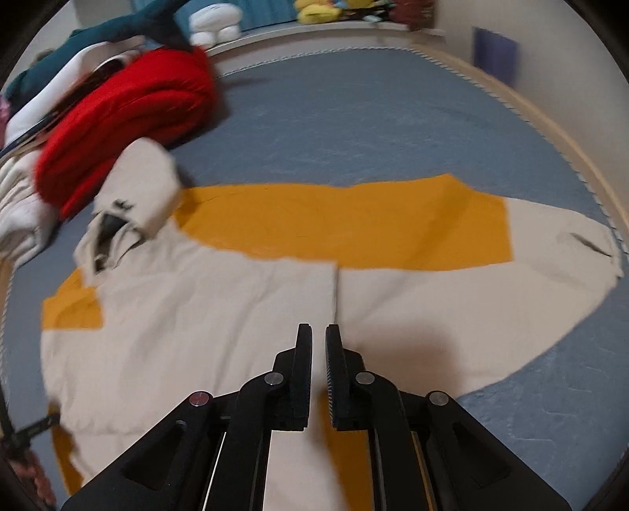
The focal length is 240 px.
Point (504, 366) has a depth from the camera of 16 cm.
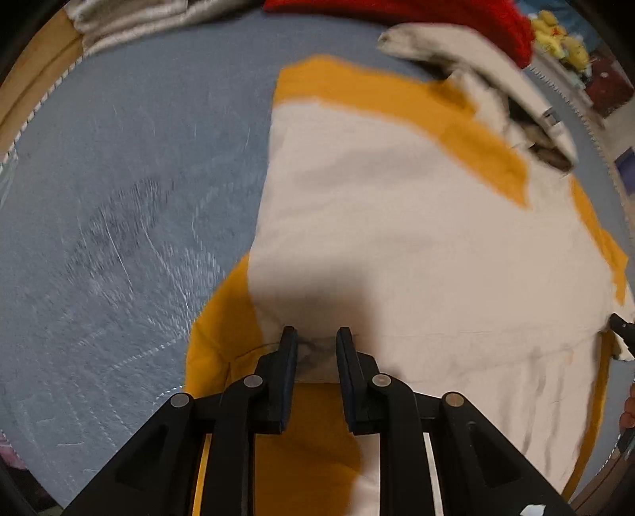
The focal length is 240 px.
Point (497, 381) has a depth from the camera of 13 cm.
